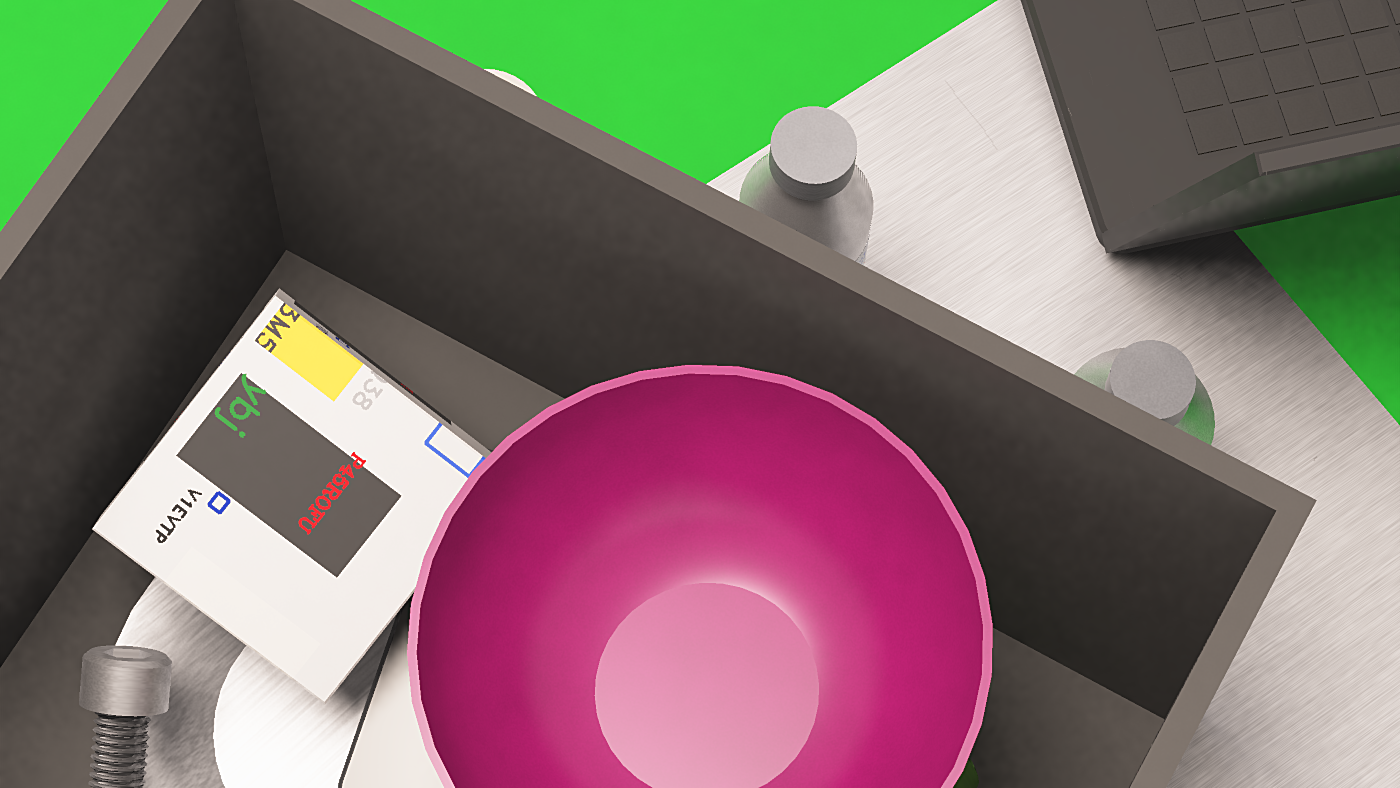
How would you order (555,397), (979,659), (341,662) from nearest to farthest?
1. (979,659)
2. (341,662)
3. (555,397)

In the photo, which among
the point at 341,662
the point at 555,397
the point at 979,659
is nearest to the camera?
the point at 979,659

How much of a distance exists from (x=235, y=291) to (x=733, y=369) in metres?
0.27

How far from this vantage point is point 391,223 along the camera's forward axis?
118.4 cm

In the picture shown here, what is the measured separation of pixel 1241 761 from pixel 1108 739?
0.05m

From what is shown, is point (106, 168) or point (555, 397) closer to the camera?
point (106, 168)

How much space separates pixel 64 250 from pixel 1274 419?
47.3cm

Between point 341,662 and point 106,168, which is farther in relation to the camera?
point 341,662

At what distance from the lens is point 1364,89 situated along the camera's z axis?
1296mm

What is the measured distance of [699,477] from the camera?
3.545 feet

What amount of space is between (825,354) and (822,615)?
87 mm

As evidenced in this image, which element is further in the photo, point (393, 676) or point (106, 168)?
point (393, 676)

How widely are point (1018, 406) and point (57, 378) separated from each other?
12.90 inches

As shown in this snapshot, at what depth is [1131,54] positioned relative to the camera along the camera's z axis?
1.30m

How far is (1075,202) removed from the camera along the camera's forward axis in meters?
1.29

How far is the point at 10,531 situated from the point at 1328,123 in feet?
1.76

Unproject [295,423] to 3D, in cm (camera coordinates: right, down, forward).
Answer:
(-14.0, 1.0, 112.6)

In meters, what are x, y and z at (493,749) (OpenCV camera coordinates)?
(-0.066, 0.114, 1.047)

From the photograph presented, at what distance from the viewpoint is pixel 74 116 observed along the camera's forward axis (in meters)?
1.29

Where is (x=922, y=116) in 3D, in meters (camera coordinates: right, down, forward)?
(0.089, -0.111, 1.299)

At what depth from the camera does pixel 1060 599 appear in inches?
45.47

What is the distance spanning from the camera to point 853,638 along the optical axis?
107.5 cm

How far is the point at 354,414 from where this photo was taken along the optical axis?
1.13 metres
